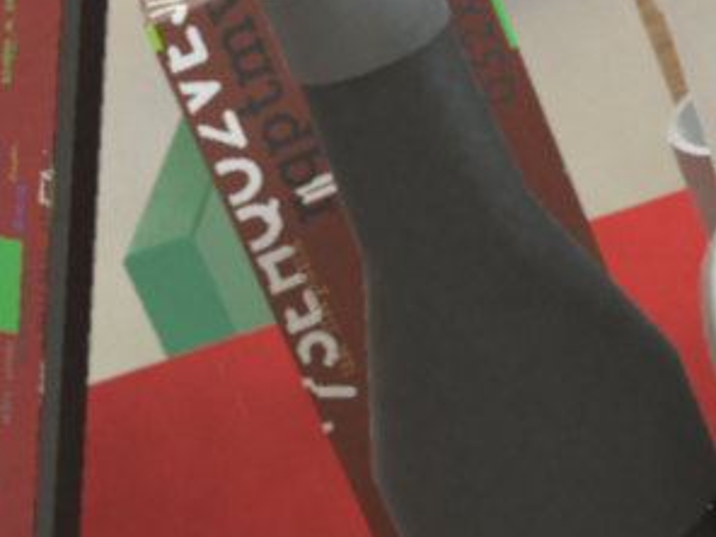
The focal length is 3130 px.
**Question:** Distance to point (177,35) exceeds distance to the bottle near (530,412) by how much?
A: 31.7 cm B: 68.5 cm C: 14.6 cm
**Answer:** C

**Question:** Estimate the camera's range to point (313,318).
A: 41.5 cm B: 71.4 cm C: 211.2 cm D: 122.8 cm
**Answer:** B

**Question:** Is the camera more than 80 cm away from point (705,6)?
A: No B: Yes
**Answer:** A

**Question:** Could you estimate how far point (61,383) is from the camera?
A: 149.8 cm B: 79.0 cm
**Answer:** B

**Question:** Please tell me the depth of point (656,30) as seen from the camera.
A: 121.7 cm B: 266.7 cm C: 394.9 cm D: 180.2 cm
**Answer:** B

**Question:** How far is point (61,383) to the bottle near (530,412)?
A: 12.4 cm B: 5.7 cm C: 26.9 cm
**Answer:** C

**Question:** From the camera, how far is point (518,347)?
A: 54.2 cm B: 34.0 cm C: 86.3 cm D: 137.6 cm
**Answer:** A

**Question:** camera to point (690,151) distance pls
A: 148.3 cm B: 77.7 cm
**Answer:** B

